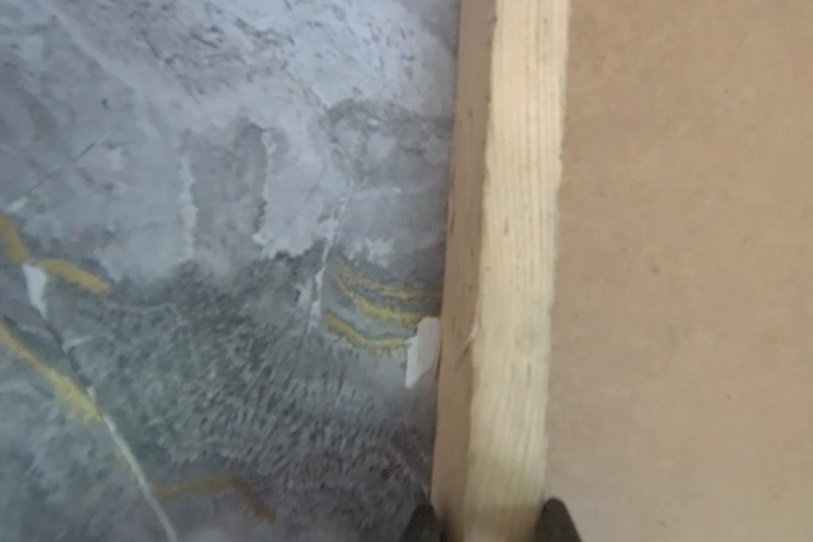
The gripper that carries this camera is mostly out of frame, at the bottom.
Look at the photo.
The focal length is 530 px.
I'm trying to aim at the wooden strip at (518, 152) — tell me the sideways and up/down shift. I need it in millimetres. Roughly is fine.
Right 6 mm, then up 59 mm

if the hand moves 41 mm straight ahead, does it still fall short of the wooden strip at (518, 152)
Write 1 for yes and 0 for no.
0

